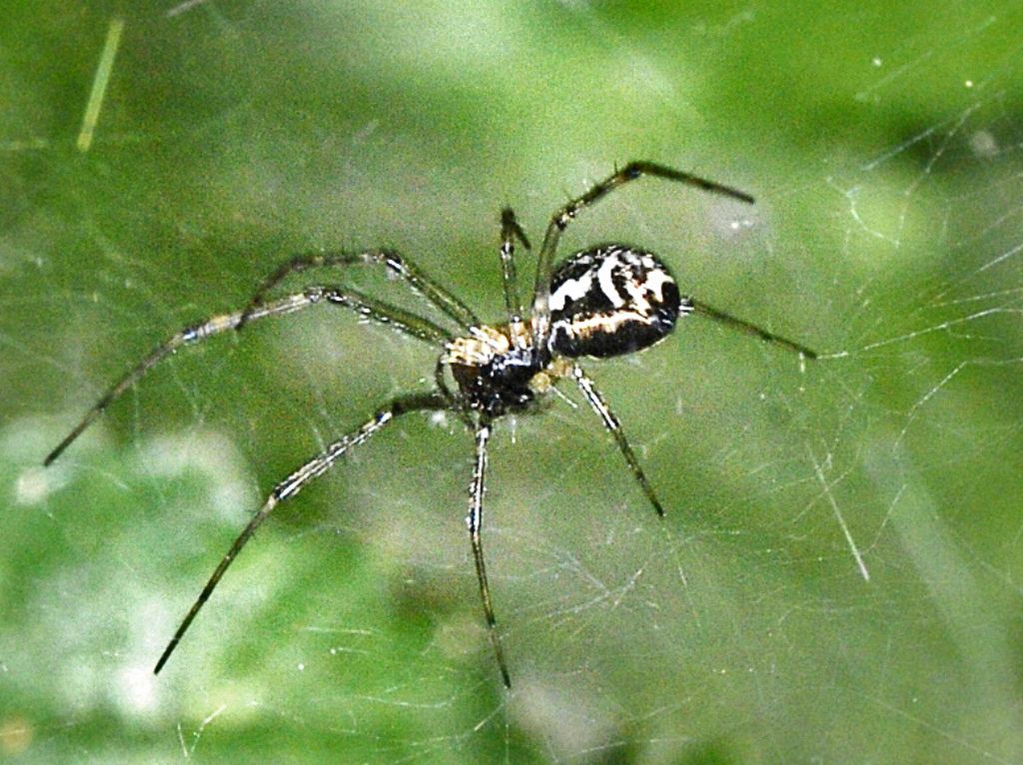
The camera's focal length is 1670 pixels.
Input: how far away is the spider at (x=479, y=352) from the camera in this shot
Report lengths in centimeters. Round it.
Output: Approximately 4 centimeters
